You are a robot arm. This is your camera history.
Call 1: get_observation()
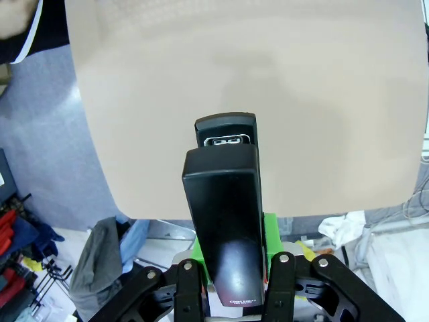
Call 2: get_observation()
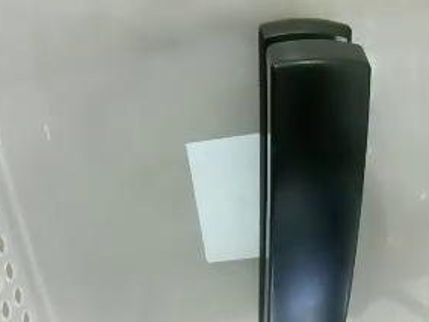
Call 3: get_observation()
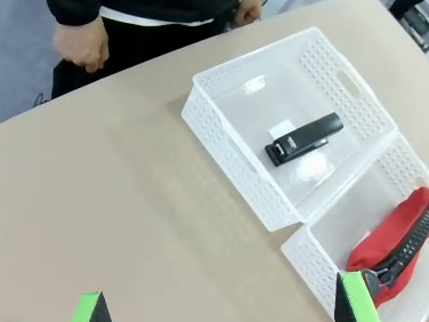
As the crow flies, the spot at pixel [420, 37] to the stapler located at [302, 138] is 269.2 centimetres.
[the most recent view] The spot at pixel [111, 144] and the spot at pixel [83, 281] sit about 16.5 centimetres from each other.
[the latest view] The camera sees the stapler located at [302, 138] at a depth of 56.1 centimetres.
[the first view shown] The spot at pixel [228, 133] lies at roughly 11.8 centimetres from the camera.
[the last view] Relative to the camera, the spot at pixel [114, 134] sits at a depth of 48.4 centimetres.
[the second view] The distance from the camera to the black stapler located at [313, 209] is 16.3 centimetres.
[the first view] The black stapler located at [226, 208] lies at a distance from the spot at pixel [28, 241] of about 263.5 centimetres.
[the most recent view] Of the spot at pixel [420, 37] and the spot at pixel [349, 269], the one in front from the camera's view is the spot at pixel [349, 269].
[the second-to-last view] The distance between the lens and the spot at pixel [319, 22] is 18.9 centimetres.
